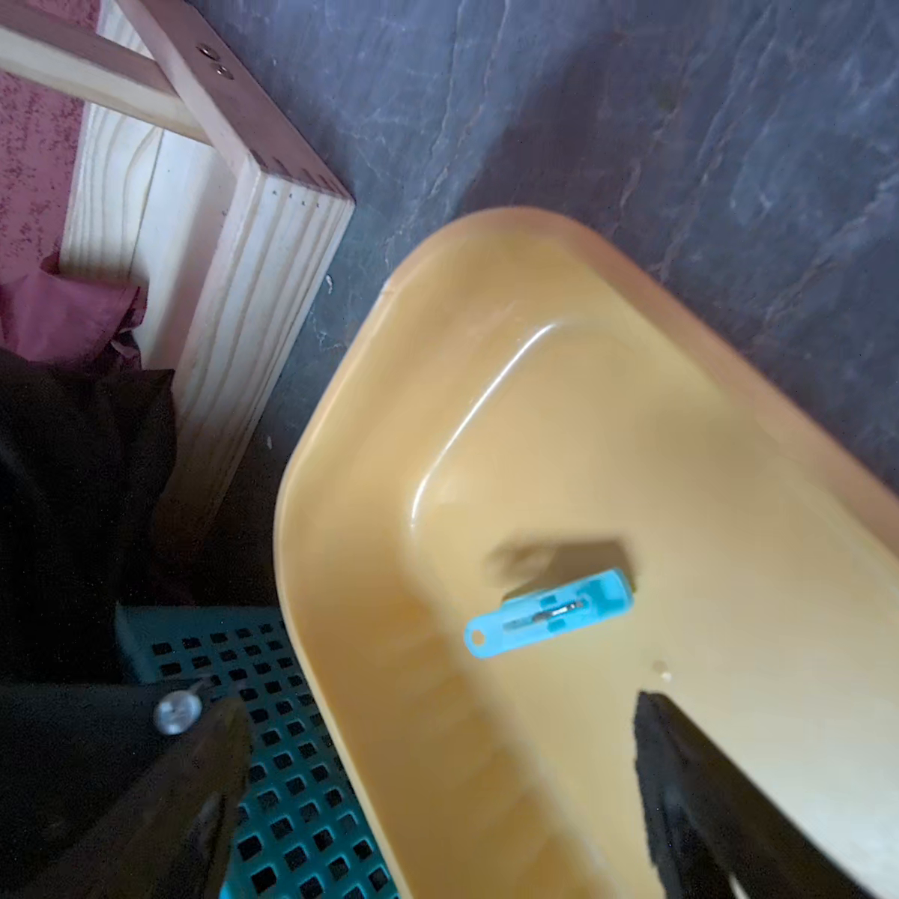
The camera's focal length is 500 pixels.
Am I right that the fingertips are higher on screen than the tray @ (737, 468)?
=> No
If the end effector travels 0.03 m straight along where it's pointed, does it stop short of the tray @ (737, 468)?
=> Yes
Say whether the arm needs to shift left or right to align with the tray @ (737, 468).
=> Right
